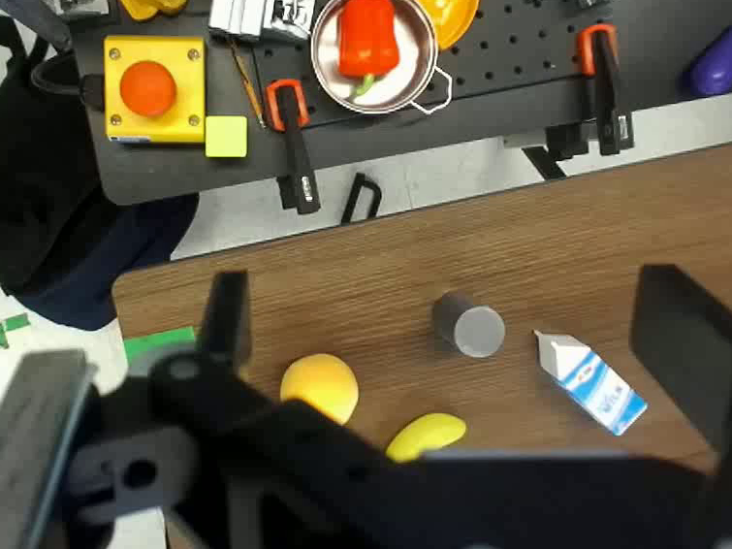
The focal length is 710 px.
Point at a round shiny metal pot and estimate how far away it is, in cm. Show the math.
Pixel: (418, 59)
Edge pixels: (314, 70), (434, 27)
Apparent size = √((434 - 314)² + (70 - 27)²) = 127 px
Physical size ≈ 10.1 cm
Depth = focal length × physical size / apparent size = 710 × 10.1 / 127 = 56.5 cm
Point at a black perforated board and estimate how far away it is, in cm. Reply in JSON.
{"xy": [520, 48], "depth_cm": 61.0}
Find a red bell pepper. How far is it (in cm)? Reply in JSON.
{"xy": [367, 37], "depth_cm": 55.4}
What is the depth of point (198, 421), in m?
0.10
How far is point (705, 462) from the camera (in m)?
0.69
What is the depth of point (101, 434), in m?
0.11
